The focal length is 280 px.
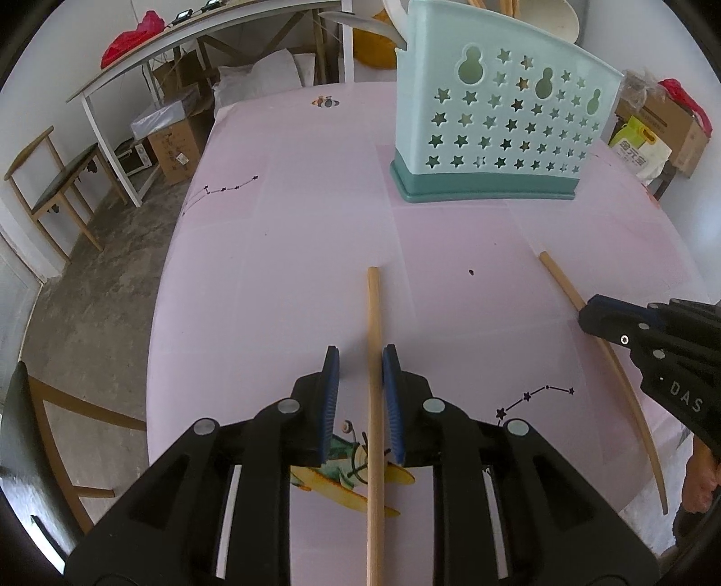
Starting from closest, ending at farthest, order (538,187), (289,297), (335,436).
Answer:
(335,436) → (289,297) → (538,187)

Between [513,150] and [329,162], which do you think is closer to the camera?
[513,150]

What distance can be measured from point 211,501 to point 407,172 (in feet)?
0.673

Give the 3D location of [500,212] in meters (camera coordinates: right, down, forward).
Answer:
(0.107, -0.057, 0.190)

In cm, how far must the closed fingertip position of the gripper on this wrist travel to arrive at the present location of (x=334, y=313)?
3.0

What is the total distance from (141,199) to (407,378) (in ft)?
5.090

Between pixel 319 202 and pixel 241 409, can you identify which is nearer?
pixel 241 409

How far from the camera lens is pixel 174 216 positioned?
3.088 feet

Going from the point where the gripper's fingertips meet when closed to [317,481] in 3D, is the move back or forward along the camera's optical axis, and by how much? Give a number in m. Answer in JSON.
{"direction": "back", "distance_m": 0.031}

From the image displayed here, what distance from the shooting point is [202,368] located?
12.8 cm

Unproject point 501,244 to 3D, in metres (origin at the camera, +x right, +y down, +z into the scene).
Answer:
(0.095, -0.029, 0.171)

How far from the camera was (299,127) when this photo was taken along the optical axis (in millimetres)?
275

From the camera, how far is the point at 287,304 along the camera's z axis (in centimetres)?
14.9

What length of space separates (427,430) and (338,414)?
2.33 inches

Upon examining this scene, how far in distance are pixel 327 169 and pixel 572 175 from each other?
22.5 centimetres

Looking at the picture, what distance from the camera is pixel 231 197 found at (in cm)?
20.6

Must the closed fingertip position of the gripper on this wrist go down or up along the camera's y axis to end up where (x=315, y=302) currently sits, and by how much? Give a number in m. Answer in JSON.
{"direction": "up", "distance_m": 0.027}

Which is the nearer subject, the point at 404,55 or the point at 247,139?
the point at 404,55

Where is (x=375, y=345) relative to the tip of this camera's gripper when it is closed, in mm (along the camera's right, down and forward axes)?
(7, -6, 3)

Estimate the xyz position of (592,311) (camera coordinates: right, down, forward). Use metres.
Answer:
(0.138, 0.014, 0.123)

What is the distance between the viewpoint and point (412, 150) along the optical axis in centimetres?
16.4

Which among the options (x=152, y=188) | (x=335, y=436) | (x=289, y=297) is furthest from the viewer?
(x=152, y=188)

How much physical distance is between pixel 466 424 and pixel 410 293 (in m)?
0.091

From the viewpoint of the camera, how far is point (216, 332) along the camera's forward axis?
0.460 ft

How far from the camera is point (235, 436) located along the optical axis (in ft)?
0.206

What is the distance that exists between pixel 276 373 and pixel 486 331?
0.111 m

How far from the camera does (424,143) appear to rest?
0.157 metres
